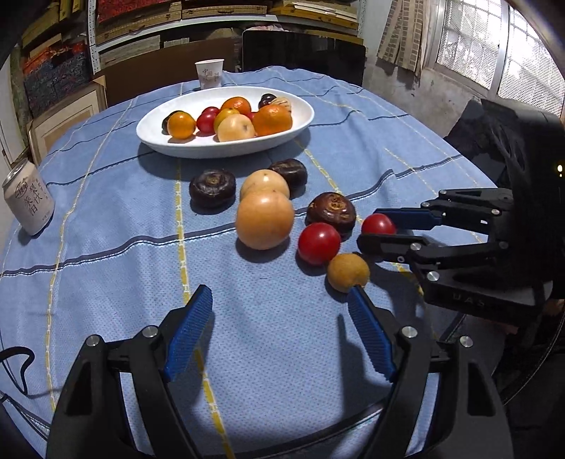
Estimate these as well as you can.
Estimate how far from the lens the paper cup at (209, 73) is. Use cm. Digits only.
40.0

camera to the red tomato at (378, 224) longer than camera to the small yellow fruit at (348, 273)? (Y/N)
Y

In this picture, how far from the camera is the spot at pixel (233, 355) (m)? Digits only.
0.113

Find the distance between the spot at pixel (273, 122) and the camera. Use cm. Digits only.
21.7

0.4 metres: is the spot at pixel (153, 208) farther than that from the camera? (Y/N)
N

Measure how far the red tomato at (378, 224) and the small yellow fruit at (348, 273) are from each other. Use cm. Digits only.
5.0

